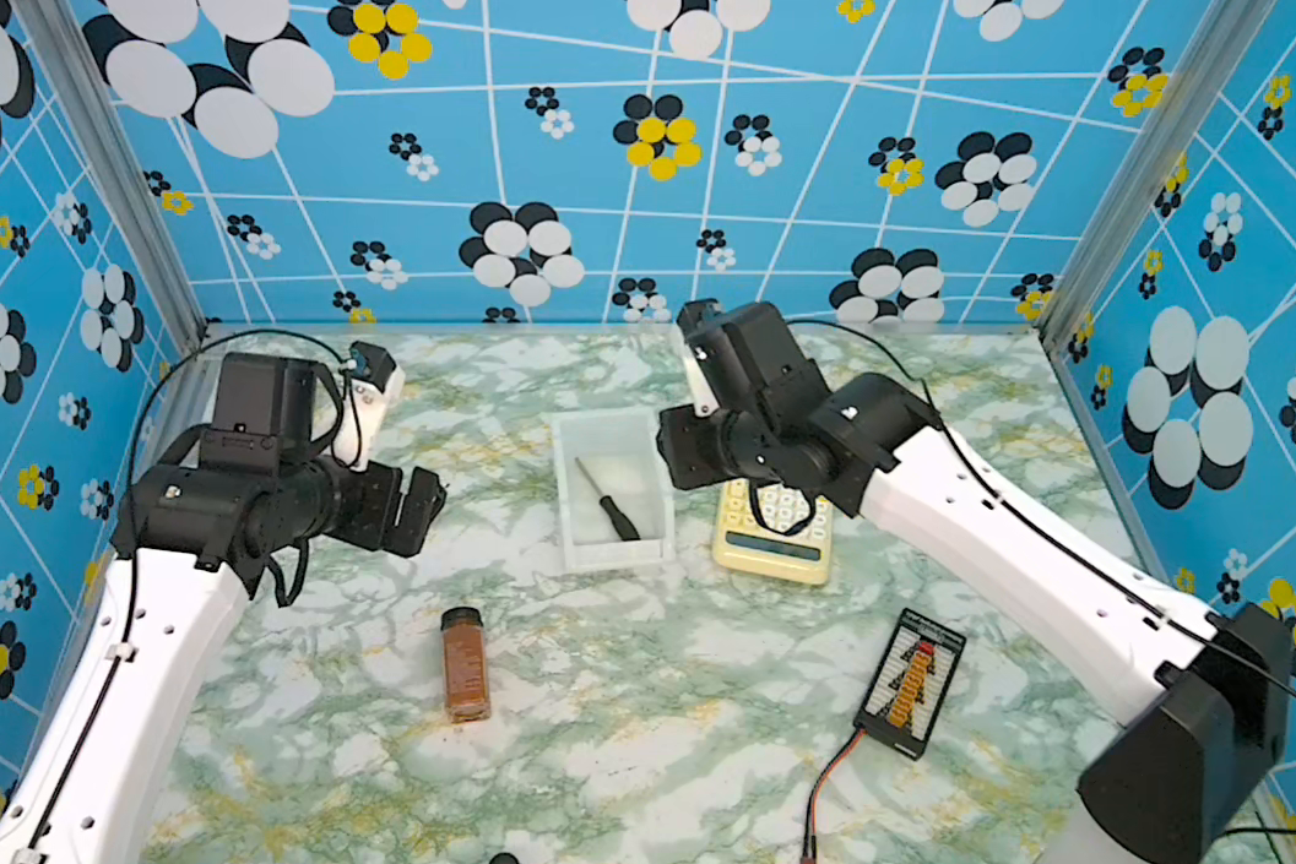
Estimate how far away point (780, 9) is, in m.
0.932
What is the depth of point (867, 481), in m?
0.543
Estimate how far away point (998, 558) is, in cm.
49.8
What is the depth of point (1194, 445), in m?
0.998
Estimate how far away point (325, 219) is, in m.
1.146
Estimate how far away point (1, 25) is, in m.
0.865
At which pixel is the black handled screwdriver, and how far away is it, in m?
(622, 525), 1.018 m
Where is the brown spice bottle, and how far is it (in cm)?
(465, 639), 91.0 cm
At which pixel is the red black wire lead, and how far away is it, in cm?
(811, 857), 80.9 cm
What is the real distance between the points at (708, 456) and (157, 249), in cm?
80.0
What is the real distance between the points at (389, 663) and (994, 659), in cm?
62.1
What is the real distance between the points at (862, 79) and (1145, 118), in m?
0.331
